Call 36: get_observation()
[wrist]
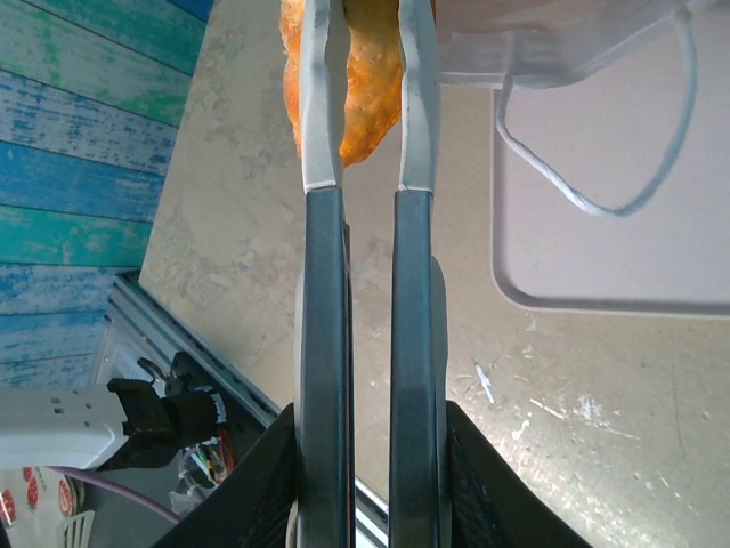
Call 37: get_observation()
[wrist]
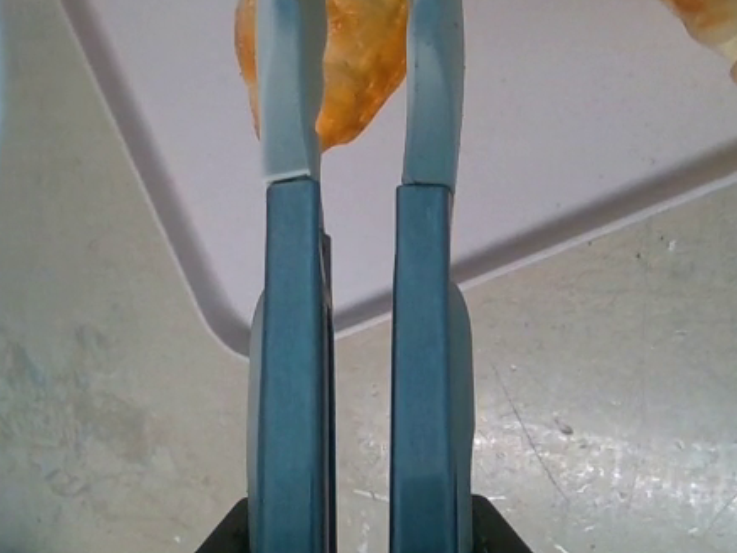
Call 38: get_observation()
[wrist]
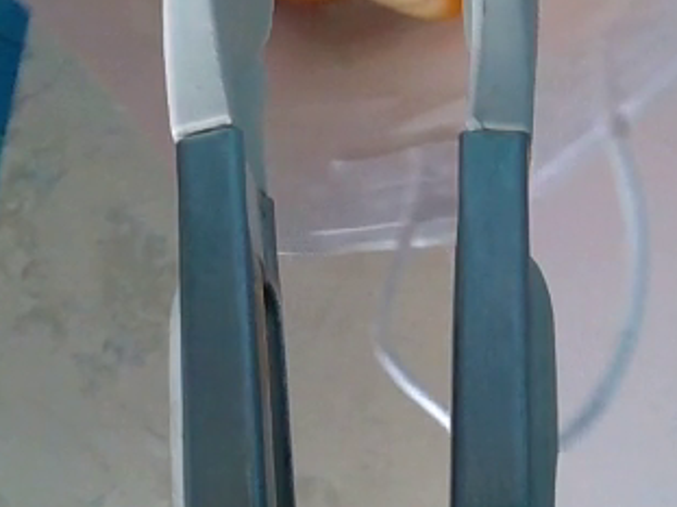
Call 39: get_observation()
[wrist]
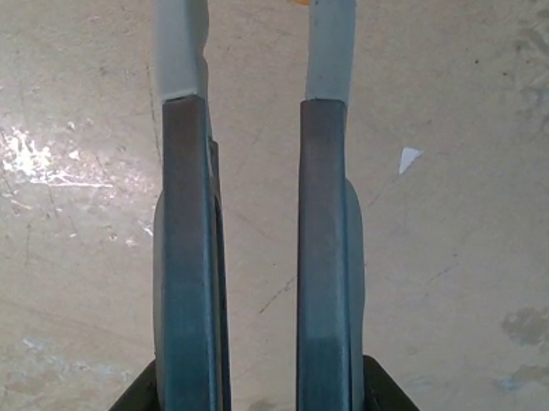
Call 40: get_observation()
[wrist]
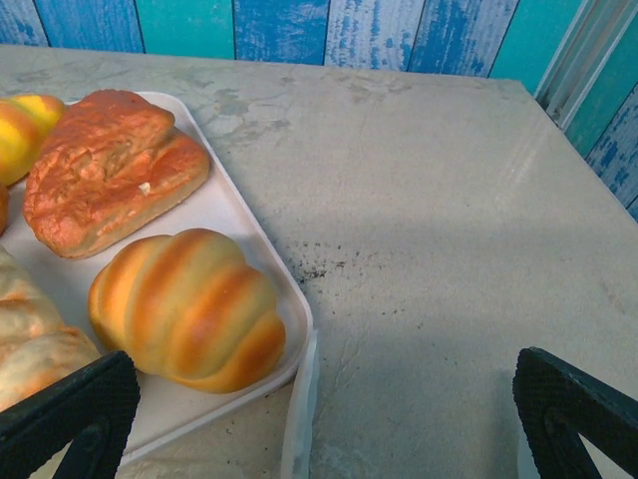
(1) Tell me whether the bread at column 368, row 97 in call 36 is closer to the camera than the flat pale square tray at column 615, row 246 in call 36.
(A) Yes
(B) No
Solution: (A) Yes
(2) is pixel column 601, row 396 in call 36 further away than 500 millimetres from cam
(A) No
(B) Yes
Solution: (A) No
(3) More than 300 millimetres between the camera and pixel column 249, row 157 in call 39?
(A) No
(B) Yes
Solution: (A) No
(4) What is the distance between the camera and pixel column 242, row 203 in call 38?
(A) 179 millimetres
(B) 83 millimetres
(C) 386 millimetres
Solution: (B) 83 millimetres
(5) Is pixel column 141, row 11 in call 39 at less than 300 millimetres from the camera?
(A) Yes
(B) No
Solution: (A) Yes
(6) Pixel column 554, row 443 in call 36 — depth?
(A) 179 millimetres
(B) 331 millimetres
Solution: (B) 331 millimetres
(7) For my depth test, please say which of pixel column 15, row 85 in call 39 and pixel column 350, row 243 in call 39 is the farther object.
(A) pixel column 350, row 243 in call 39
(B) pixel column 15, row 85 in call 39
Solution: (B) pixel column 15, row 85 in call 39
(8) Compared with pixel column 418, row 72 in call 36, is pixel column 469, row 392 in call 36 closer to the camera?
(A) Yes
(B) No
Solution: (B) No
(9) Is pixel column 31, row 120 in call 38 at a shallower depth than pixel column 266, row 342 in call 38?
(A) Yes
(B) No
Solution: (B) No
